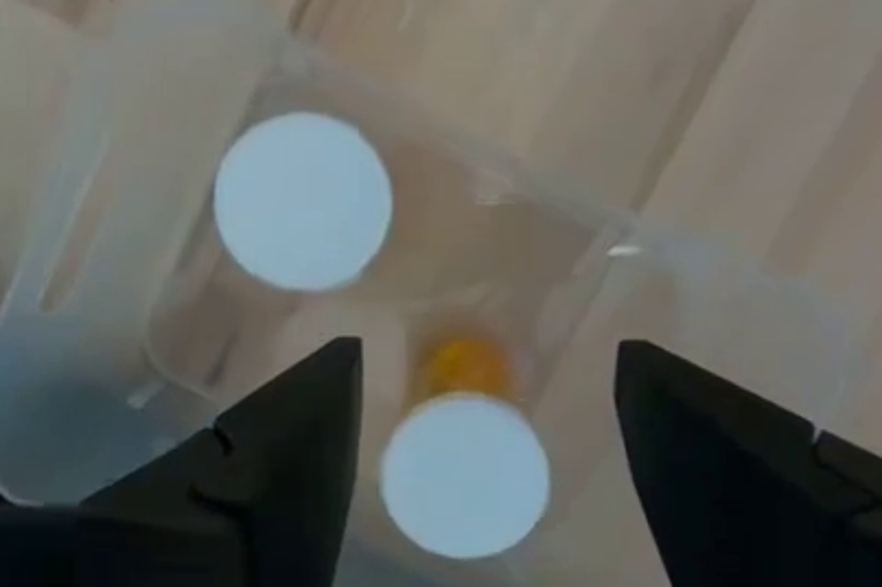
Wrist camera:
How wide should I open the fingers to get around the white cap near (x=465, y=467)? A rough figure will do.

4 centimetres

